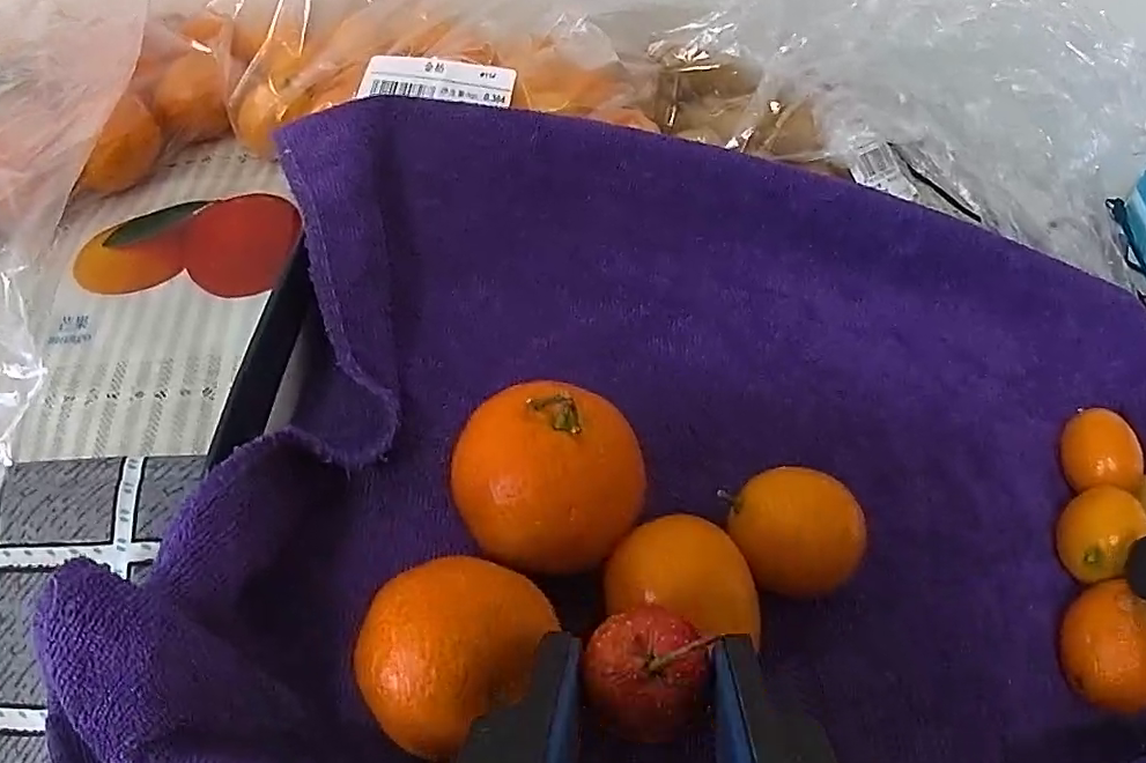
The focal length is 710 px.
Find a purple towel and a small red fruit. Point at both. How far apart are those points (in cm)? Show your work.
Purple towel: at (761, 316), depth: about 22.9 cm
Small red fruit: at (645, 660), depth: about 11.0 cm
Offset across the image: about 9.0 cm
Depth offset = 22.9 - 11.0 = 11.9 cm
Distance = sqrt(offset across the image^2 + depth offset^2) = sqrt(9.0^2 + 11.9^2) = 14.9 cm
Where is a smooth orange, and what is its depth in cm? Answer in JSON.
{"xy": [446, 639], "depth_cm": 11.8}
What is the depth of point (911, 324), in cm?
24.9
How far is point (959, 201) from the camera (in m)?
0.267
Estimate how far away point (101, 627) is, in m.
0.090
